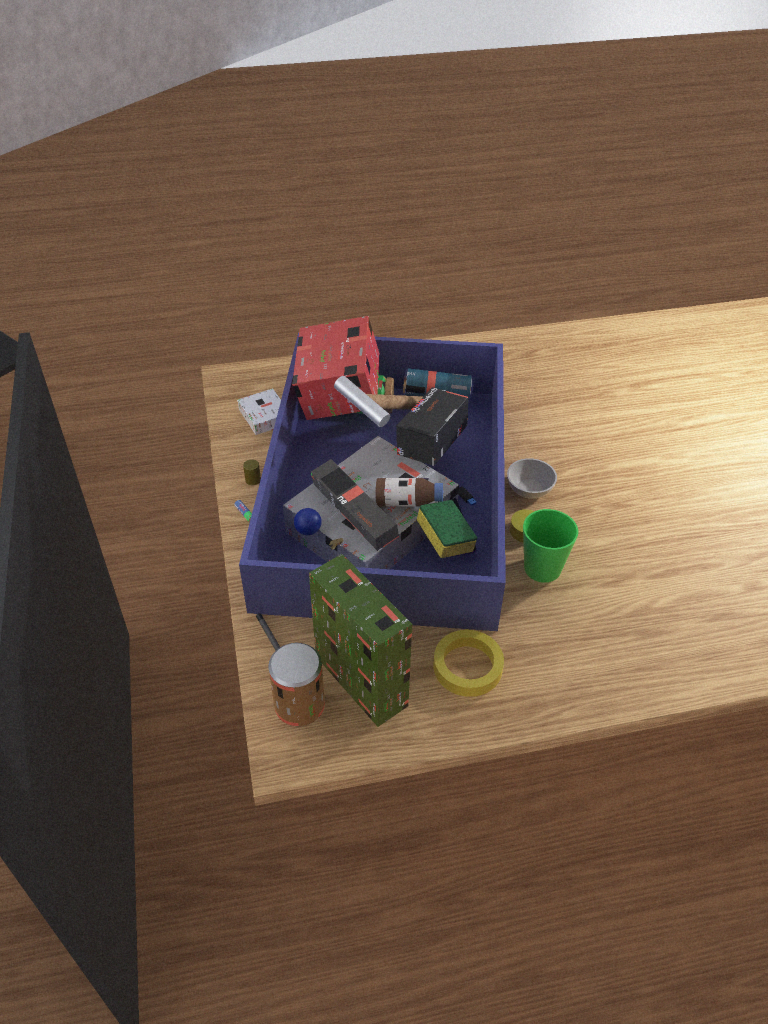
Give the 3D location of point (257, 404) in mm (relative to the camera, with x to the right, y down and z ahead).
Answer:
(-247, -210, 1774)

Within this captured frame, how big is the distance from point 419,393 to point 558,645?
0.59m

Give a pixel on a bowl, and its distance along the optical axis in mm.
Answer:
(531, 478), 1666 mm

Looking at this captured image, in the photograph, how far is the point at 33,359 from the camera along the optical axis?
1.77m

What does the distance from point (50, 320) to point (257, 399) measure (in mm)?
2090

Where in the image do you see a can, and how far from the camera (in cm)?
[297,684], 123.6 cm

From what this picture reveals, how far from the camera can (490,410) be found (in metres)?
1.80

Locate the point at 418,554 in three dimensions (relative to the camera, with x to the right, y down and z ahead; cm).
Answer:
(5.8, 7.2, 154.0)

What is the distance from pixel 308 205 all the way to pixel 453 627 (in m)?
3.19

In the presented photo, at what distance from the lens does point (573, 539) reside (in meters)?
1.46

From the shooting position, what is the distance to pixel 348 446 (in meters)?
1.73

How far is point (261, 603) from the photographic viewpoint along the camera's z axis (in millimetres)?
1433

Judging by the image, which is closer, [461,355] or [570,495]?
[570,495]

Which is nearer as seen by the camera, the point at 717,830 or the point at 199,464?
the point at 717,830

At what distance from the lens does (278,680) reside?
4.071ft

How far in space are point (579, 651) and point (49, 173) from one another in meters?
3.97

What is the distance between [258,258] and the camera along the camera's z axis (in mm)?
3843

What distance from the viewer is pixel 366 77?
520.4 centimetres
